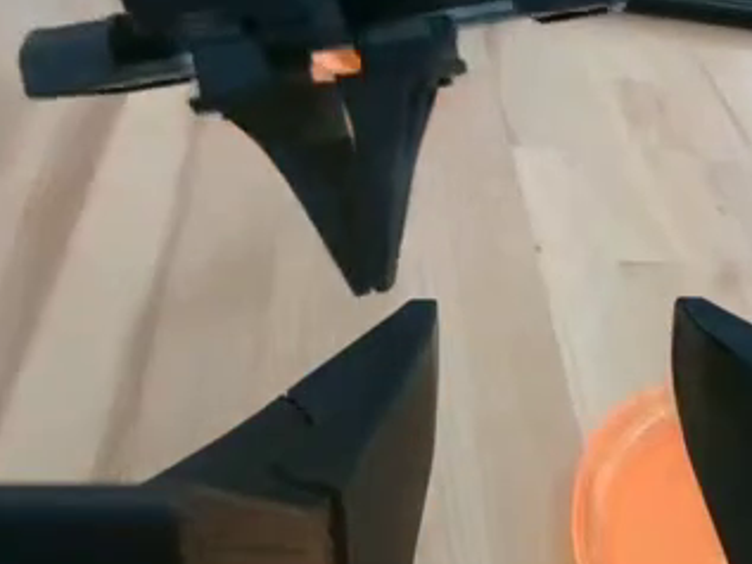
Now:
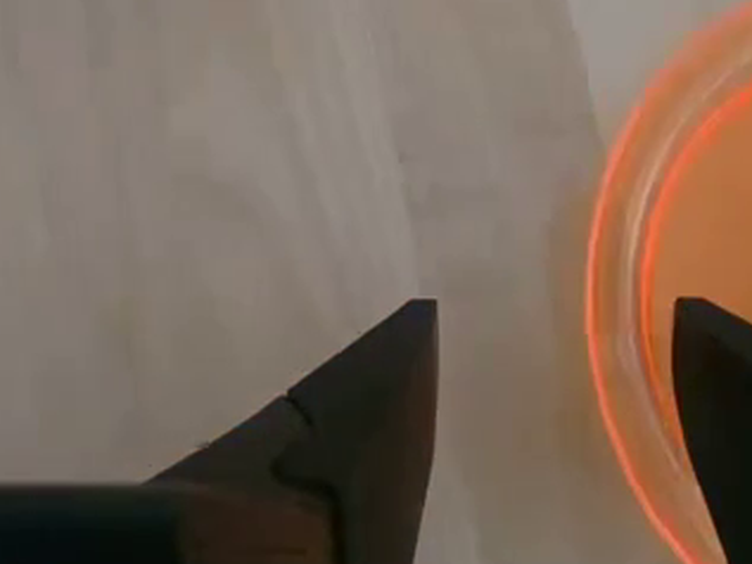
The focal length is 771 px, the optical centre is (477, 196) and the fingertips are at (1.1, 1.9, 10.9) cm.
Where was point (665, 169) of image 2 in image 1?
[613, 475]
